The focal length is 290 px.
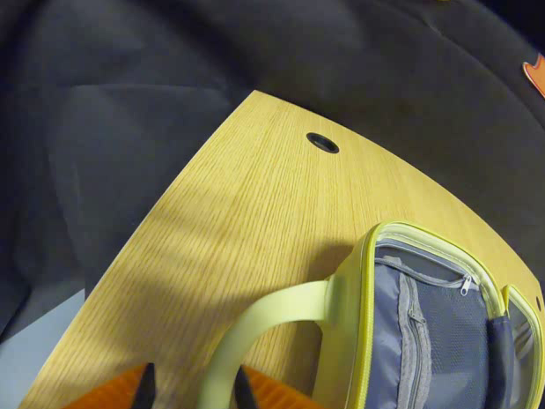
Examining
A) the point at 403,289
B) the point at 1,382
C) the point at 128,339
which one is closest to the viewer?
the point at 128,339

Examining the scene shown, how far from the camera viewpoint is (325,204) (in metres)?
0.281

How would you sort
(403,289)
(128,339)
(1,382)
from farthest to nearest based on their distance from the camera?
(1,382)
(403,289)
(128,339)

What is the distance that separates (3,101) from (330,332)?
56.2 centimetres

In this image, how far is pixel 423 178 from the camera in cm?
47.8

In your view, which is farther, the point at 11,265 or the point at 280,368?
the point at 11,265

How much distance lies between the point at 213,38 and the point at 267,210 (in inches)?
14.88

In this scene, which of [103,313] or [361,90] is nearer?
[103,313]

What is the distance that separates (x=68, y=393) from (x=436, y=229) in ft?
1.461

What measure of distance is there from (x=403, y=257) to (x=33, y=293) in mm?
755

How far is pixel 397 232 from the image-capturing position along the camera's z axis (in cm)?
21.0

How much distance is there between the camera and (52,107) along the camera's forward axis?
1.190ft

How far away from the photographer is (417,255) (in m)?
0.224

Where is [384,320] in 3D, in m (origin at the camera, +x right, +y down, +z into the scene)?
(0.089, 0.090, 0.180)

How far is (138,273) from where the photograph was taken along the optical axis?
5.96 inches

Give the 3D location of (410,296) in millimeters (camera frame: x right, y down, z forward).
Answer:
(123, 79, 206)

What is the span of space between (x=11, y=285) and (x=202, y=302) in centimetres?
58.0

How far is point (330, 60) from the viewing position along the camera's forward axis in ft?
1.340

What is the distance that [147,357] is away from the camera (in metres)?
0.116

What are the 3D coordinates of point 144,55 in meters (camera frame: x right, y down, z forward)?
(-0.203, -0.325, 0.411)

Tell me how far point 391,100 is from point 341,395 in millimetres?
488

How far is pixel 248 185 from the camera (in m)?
0.257
